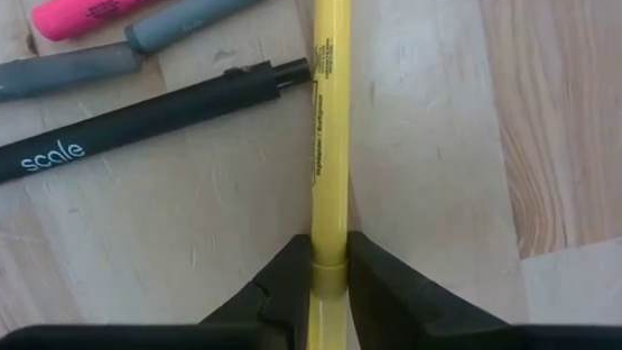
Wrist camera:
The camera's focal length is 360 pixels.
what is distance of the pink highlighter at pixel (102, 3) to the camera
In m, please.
0.083 metres
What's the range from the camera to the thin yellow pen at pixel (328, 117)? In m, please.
0.090 metres
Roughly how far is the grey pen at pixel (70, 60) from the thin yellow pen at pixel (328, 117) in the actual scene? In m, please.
0.064 metres
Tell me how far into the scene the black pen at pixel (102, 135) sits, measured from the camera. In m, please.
0.087 metres
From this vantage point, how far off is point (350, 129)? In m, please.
0.093 metres
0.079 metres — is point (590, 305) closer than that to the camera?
Nope
